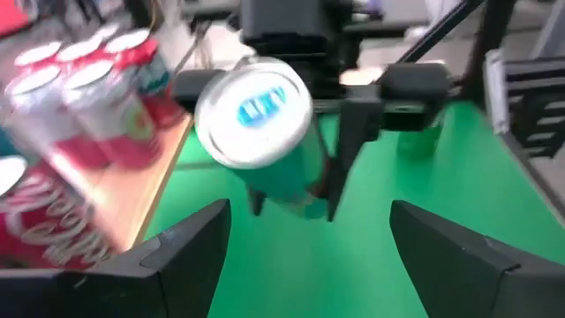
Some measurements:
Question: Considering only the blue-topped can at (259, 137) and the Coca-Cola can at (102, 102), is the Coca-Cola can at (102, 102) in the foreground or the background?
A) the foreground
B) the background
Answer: B) the background

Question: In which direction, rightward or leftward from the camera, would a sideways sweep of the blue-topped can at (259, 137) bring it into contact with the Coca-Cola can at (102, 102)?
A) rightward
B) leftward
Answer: B) leftward

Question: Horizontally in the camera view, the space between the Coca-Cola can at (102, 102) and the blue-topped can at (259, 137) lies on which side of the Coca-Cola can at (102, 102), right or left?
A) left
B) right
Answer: B) right

